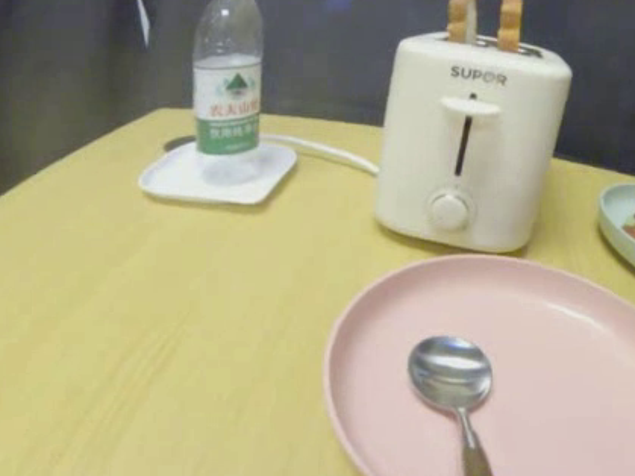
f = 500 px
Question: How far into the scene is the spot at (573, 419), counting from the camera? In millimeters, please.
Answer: 215 mm.

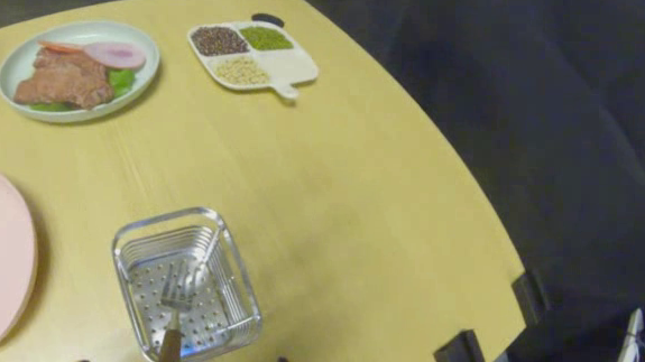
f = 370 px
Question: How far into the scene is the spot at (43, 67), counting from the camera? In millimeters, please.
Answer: 326 mm.

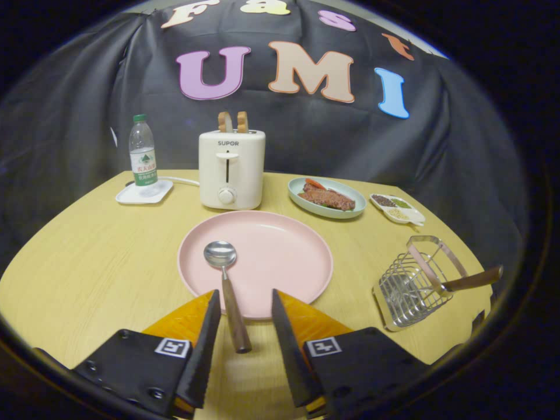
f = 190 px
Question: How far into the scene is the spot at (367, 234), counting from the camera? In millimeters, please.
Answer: 380 mm.

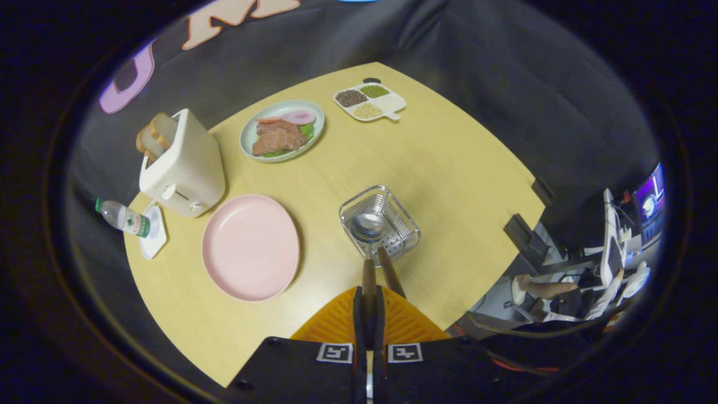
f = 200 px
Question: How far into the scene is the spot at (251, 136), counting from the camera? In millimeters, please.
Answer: 425 mm.

